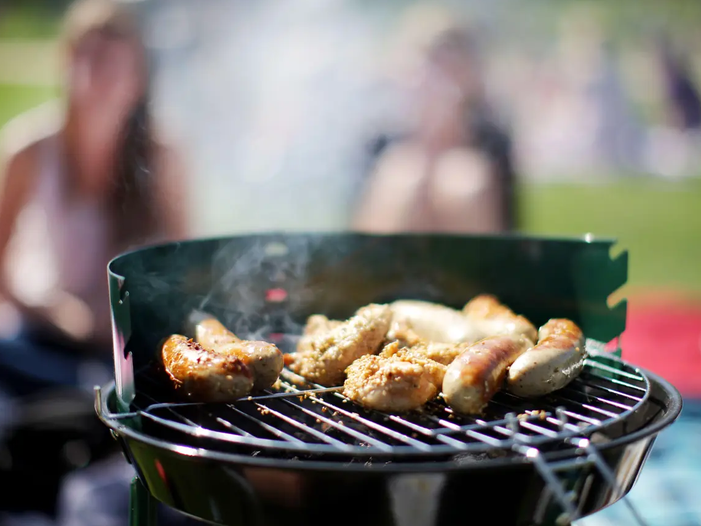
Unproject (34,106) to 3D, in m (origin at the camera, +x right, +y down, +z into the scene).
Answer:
(-2.32, -1.15, 5.45)

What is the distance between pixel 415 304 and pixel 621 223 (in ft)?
15.2

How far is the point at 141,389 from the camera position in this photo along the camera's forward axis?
8.49ft

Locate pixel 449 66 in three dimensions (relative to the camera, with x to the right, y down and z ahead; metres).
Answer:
(0.84, -1.67, 6.20)

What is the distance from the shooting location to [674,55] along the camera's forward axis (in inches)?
274

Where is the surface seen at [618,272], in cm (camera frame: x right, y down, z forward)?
(103, 4, 280)

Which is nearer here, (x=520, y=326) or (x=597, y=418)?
(x=597, y=418)

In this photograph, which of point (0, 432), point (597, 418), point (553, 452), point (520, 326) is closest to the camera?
point (553, 452)

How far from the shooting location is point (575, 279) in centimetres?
298

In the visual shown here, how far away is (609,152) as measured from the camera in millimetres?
6893

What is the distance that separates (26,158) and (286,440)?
4202mm

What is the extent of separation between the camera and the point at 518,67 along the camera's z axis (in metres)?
6.36

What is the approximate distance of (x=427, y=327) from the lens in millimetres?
2872

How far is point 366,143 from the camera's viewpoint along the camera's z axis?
6.09m

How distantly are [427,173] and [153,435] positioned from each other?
13.8 ft

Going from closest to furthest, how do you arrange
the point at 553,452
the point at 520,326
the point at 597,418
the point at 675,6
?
the point at 553,452, the point at 597,418, the point at 520,326, the point at 675,6

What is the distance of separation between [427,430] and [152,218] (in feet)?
13.5

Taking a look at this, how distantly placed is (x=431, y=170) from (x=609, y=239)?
3288 mm

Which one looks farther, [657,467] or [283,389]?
[657,467]

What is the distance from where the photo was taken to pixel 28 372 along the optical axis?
5.31 m

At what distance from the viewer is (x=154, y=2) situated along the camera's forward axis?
221 inches

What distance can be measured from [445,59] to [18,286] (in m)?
3.82

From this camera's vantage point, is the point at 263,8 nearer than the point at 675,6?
Yes
